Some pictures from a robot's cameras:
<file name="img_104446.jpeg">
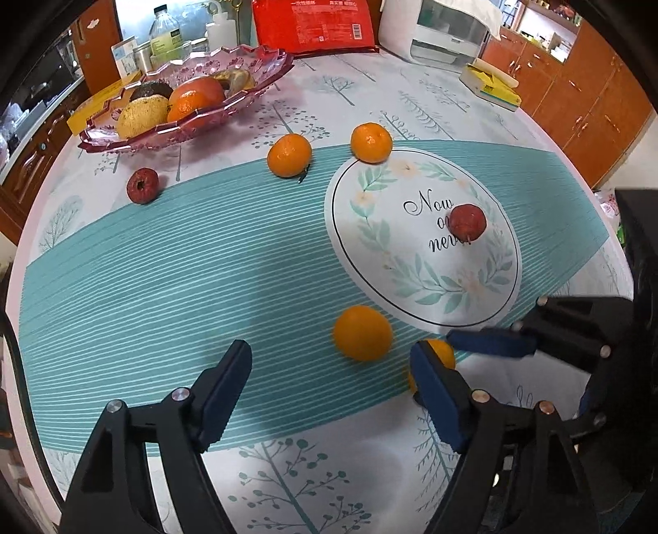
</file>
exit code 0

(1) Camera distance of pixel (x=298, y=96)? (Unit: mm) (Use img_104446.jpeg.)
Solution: The distance between the camera and pixel (x=298, y=96) comes out to 283 mm.
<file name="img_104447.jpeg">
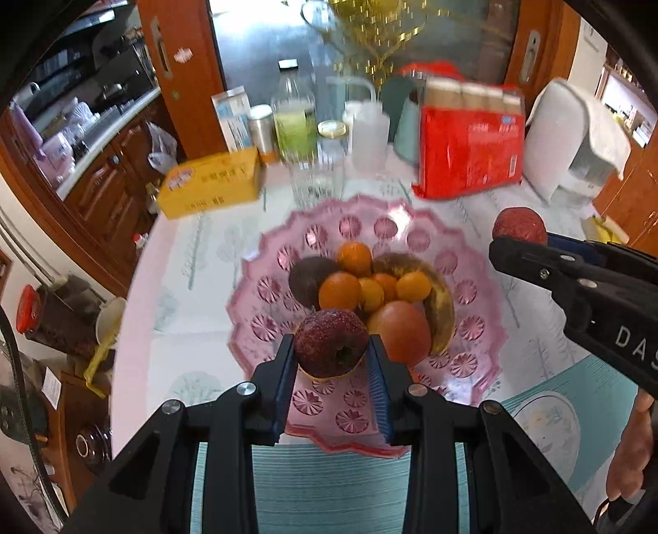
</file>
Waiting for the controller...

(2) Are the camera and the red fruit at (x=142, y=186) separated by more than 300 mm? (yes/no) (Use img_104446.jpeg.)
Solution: No.
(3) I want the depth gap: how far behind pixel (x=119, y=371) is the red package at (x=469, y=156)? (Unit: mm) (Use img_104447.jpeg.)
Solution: With pixel (x=119, y=371) set to zero depth, the red package at (x=469, y=156) sits at 68 mm.
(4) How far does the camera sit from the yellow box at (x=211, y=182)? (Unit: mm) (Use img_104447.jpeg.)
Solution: In camera coordinates, the yellow box at (x=211, y=182) has a depth of 356 mm.
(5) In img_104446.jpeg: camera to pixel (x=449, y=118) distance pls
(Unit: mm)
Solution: Measured from the camera, pixel (x=449, y=118) is 302 mm away.
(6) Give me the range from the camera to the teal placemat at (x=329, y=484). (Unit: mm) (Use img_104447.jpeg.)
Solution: The teal placemat at (x=329, y=484) sits 198 mm from the camera.
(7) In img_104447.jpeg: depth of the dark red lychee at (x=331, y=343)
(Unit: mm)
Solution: The camera is separated from the dark red lychee at (x=331, y=343) by 101 mm.
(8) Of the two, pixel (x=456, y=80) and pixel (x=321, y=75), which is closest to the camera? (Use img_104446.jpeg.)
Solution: Between pixel (x=456, y=80) and pixel (x=321, y=75), the one that comes first in depth is pixel (x=321, y=75).
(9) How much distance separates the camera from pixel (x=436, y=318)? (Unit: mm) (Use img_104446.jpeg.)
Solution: The distance between the lens and pixel (x=436, y=318) is 171 mm.
